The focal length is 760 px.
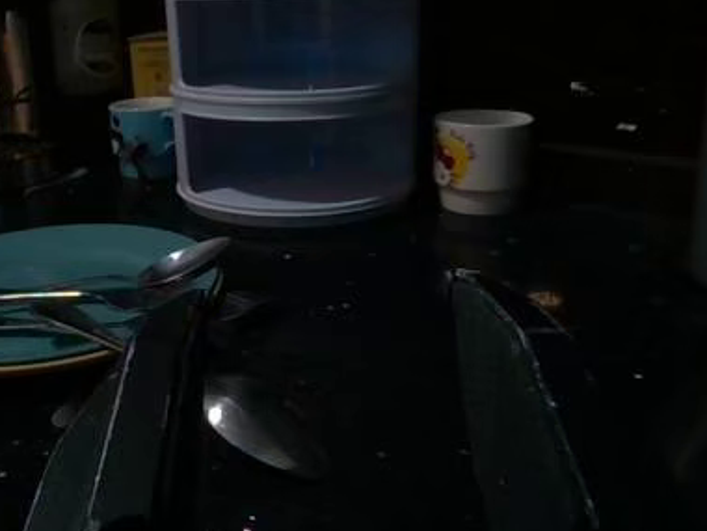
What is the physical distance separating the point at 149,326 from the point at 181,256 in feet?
1.420

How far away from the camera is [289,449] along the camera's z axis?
34.7 cm

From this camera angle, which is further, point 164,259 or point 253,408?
point 164,259

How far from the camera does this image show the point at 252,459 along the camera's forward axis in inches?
13.64

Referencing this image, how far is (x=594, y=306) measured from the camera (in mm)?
505

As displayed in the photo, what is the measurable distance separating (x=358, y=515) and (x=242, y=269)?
273 mm

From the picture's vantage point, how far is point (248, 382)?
38.6 centimetres

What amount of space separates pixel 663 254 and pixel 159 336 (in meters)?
0.560

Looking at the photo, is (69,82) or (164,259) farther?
(69,82)

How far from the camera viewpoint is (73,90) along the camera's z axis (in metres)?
0.835

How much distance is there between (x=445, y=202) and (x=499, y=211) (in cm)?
4.8

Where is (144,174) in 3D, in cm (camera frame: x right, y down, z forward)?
(-22.7, -9.9, 80.0)

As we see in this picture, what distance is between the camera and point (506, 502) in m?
0.088

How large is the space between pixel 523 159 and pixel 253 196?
235mm

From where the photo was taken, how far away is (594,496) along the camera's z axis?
72mm

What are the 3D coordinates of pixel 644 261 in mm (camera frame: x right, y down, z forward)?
(211, -4, 576)

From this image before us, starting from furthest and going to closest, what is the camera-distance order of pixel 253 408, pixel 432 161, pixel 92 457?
pixel 432 161 → pixel 253 408 → pixel 92 457

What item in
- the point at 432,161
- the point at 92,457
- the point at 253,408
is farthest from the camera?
the point at 432,161

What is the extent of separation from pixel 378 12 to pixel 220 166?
198 mm

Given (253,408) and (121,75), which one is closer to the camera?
(253,408)

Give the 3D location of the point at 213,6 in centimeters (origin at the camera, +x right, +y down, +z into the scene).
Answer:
(-12.5, -23.1, 64.8)

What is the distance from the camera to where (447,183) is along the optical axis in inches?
26.57

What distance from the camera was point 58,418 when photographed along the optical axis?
37.5 centimetres
